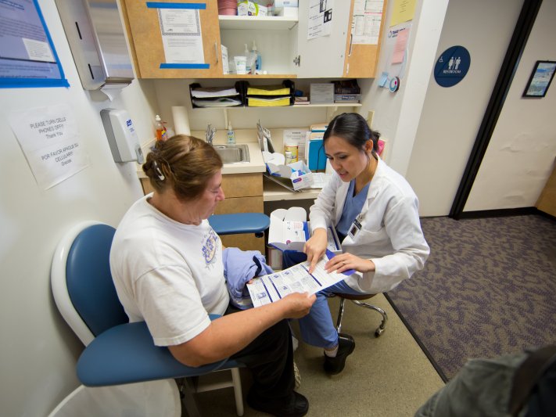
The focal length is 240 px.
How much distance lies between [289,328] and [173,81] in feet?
6.38

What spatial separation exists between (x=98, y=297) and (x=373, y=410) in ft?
4.25

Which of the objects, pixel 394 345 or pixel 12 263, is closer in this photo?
pixel 12 263

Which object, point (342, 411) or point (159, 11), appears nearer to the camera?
point (342, 411)

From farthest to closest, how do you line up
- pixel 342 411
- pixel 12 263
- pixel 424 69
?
pixel 424 69, pixel 342 411, pixel 12 263

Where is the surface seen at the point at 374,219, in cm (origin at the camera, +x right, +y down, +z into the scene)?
(42, 5, 107)

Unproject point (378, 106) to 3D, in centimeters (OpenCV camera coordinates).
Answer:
(72, -73, 176)

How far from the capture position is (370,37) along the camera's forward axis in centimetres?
161

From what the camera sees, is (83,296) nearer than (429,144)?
Yes

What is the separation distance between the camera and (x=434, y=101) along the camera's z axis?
7.35 feet

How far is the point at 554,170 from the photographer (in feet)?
8.79

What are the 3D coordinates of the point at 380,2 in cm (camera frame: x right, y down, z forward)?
(63, -128, 153)

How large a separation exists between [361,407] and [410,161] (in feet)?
7.11

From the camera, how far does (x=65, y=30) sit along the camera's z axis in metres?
0.89

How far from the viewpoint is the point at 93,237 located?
86cm

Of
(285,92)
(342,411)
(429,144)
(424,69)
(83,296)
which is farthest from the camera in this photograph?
(429,144)

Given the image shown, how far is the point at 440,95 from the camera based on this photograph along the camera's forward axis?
2232 millimetres

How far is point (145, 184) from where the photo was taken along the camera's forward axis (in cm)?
153

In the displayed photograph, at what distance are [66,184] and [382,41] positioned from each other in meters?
1.93

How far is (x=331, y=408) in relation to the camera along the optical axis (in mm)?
1173

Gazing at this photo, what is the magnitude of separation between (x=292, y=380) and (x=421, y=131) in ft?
7.74

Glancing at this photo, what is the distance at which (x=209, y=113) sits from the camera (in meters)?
2.05

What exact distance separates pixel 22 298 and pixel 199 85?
1701mm
